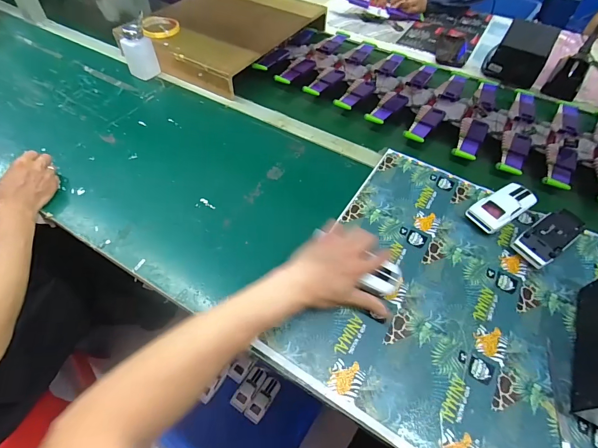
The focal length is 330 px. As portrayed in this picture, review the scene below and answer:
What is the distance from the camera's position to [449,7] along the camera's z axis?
113.8 centimetres

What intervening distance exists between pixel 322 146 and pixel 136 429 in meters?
0.546

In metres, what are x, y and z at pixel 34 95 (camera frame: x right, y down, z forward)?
(-0.583, -0.283, 0.732)

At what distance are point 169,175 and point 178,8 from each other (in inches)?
23.22

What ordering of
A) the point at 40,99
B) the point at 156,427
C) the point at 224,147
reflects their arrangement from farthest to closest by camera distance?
the point at 40,99, the point at 224,147, the point at 156,427

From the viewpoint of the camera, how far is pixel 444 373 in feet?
1.383

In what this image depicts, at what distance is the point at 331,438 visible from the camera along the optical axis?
95.0 cm

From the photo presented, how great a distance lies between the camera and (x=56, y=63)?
2.694ft

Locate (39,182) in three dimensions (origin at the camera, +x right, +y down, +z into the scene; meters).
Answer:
(-0.418, -0.067, 0.534)

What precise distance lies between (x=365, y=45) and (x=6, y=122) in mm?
842

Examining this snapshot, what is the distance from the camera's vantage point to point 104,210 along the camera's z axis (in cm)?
55.2

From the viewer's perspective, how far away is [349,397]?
398mm

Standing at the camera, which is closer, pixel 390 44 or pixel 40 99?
pixel 40 99

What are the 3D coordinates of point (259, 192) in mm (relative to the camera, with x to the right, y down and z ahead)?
(-70, -55, 587)

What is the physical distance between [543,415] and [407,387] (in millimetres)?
160

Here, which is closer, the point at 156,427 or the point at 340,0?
the point at 156,427

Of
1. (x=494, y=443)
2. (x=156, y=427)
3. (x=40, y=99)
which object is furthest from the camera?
(x=40, y=99)

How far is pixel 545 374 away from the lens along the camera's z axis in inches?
16.68

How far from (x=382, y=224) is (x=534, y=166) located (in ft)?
1.200

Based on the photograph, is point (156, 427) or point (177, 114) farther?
point (177, 114)

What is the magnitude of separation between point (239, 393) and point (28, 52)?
1.115m

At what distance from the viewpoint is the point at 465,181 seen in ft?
2.072

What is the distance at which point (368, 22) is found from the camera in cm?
104.2
